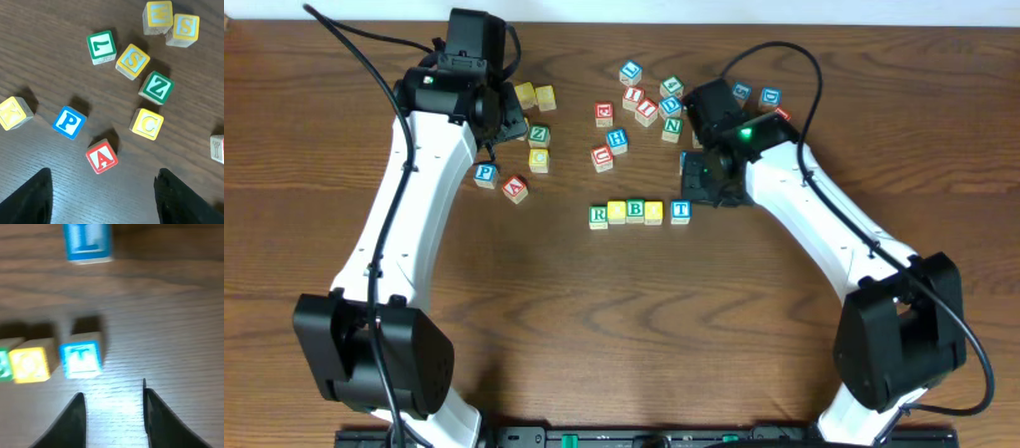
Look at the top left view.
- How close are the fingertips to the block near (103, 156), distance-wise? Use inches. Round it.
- 6 inches
